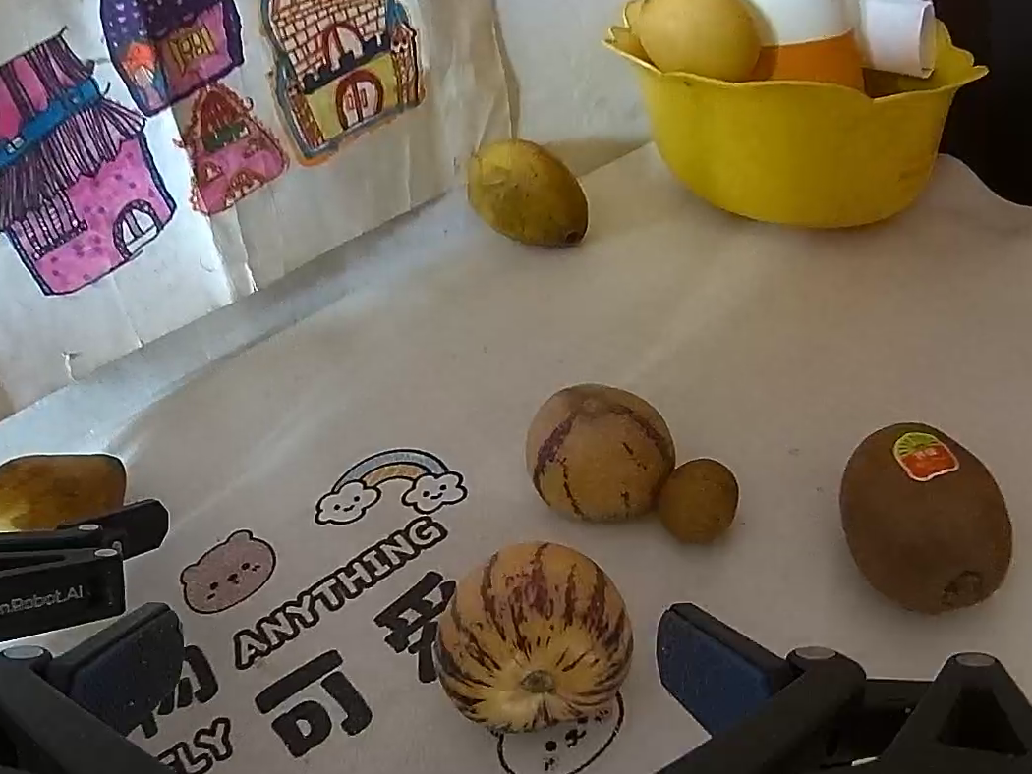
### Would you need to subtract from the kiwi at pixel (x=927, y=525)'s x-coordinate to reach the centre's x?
yes

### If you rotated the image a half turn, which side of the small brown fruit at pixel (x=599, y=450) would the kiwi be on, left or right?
left

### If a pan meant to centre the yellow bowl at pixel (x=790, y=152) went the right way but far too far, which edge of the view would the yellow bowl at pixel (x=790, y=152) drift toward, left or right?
left

